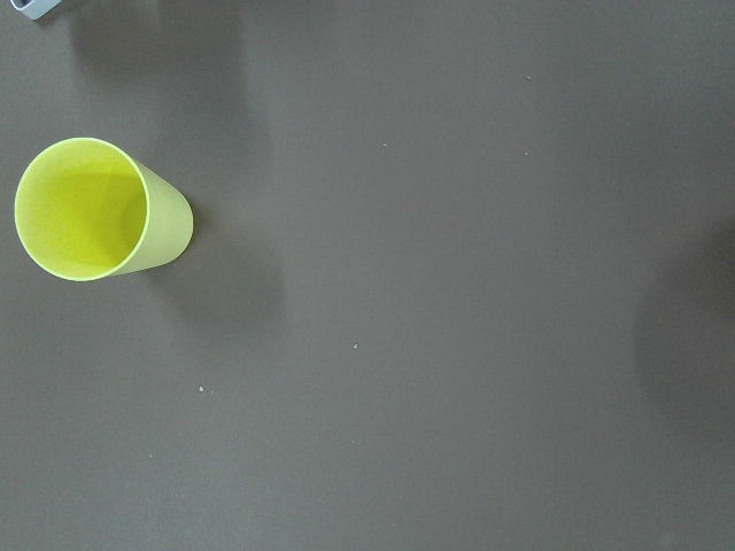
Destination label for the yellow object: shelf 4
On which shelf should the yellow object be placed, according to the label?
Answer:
The yellow object should be placed on shelf 4.
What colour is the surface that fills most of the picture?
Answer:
Dark grey.
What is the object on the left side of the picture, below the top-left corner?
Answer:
It is an empty cup.
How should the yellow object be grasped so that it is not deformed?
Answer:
Gently, with light pressure.
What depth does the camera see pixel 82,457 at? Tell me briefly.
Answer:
Maybe 36.5 centimetres.
